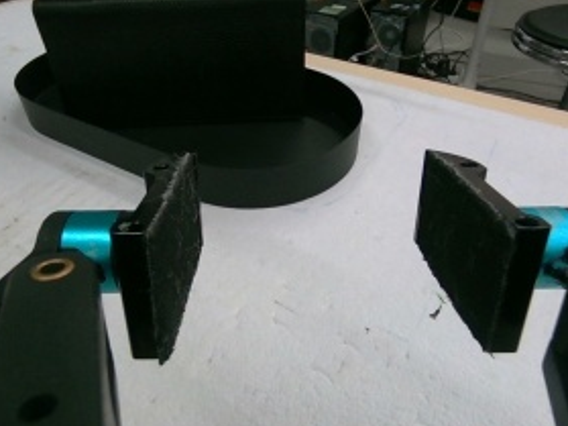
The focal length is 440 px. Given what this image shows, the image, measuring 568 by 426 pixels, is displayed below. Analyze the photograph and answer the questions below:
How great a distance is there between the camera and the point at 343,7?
1.554 m

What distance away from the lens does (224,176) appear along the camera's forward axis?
0.258 meters

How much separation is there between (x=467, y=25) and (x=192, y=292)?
2.604 meters

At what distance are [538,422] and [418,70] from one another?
1907 millimetres

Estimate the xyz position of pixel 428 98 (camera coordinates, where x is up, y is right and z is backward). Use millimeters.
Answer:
(100, 127, -389)

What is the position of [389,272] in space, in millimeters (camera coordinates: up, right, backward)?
(-31, 56, -235)

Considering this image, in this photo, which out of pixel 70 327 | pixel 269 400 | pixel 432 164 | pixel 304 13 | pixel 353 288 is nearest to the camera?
pixel 70 327

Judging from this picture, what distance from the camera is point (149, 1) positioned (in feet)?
0.973

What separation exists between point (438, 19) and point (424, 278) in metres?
2.392

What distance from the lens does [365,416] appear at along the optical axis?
177 millimetres

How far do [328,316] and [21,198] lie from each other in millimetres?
210

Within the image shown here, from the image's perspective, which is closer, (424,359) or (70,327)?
(70,327)

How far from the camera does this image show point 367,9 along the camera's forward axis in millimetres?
1645

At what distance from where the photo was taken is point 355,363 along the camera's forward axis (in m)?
0.195

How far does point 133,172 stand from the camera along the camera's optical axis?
0.299 metres

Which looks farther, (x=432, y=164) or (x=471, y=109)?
(x=471, y=109)

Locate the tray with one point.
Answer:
[292, 157]

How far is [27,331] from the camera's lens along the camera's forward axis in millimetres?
60
